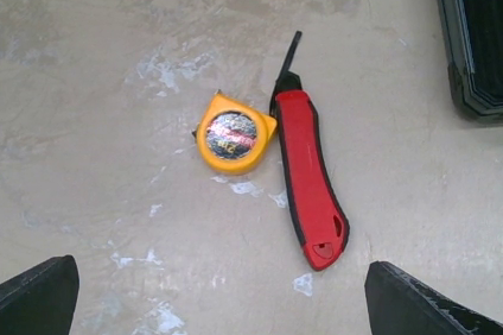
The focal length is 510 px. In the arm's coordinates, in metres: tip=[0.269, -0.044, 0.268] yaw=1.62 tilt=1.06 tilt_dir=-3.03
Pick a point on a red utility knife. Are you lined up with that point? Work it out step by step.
Red utility knife: pixel (318, 216)
Spot straight below the gripper: (270, 287)
Gap right in the picture: about 0.038 m
Gap up in the picture: about 0.052 m
Picture right, in the arm's axes = (cos(yaw), sin(yaw)) = (cos(1.62), sin(1.62)) = (-0.049, 0.999)
Picture up, in the arm's axes = (-sin(yaw), cos(yaw)) = (-0.999, -0.049)
Move = gap right * picture right + gap up * picture up = 0.038 * (-0.049, 0.999) + 0.052 * (-0.999, -0.049) = (-0.054, 0.035) m
New position = tip + move = (0.269, -0.044) + (-0.054, 0.035) = (0.215, -0.009) m
Length of the move = sqrt((-0.054)^2 + 0.035^2) = 0.064 m
Lined up (within 0.02 m)? 0.064 >= 0.02, so no
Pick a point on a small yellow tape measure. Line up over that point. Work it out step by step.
Small yellow tape measure: pixel (234, 133)
Spot straight below the gripper: (270, 287)
Gap right in the picture: about -0.026 m
Gap up in the picture: about 0.118 m
Picture right, in the arm's axes = (cos(yaw), sin(yaw)) = (cos(1.62), sin(1.62)) = (-0.049, 0.999)
Picture up, in the arm's axes = (-sin(yaw), cos(yaw)) = (-0.999, -0.049)
Move = gap right * picture right + gap up * picture up = -0.026 * (-0.049, 0.999) + 0.118 * (-0.999, -0.049) = (-0.117, -0.032) m
New position = tip + move = (0.269, -0.044) + (-0.117, -0.032) = (0.152, -0.076) m
Length of the move = sqrt((-0.117)^2 + (-0.032)^2) = 0.121 m
Lined up before the move (within 0.02 m)? 0.121 >= 0.02, so no
